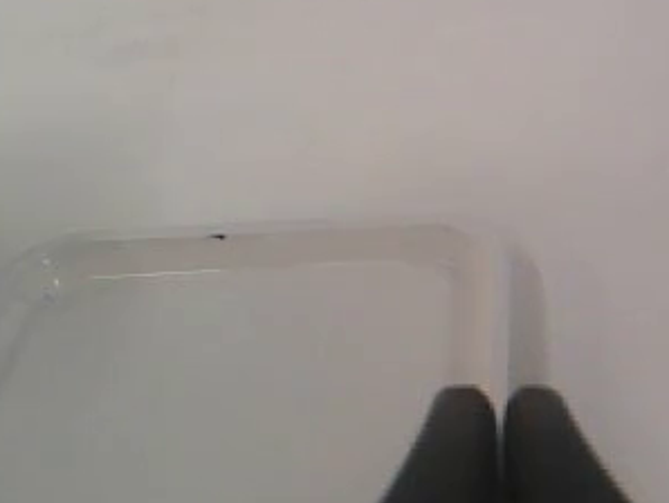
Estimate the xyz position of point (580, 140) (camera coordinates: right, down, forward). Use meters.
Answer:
(0.105, -0.048, 0.464)

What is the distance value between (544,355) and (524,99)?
0.559ft

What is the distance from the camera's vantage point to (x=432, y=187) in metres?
0.449

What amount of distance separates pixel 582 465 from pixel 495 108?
0.408 m

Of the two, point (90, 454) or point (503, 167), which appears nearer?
point (90, 454)

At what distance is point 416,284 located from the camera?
0.401 metres

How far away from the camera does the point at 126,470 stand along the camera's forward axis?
1.150ft

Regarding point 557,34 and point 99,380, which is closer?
point 99,380

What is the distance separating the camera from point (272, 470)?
1.119 ft

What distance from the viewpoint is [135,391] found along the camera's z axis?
377 mm

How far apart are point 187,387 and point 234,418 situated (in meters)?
0.023

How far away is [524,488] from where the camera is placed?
94mm

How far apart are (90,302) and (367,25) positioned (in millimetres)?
233

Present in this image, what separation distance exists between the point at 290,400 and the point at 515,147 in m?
0.165

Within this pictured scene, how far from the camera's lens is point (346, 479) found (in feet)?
1.098

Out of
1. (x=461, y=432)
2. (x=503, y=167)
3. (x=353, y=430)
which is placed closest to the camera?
(x=461, y=432)

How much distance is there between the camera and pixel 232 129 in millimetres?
506

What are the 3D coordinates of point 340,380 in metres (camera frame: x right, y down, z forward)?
(0.002, 0.042, 0.367)

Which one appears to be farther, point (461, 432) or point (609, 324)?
point (609, 324)

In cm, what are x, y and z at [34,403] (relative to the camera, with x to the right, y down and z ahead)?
(-9.6, 4.9, 38.0)

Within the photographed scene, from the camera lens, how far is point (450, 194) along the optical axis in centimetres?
44.5

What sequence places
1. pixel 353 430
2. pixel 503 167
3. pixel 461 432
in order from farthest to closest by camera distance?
pixel 503 167, pixel 353 430, pixel 461 432

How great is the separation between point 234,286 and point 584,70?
0.679ft
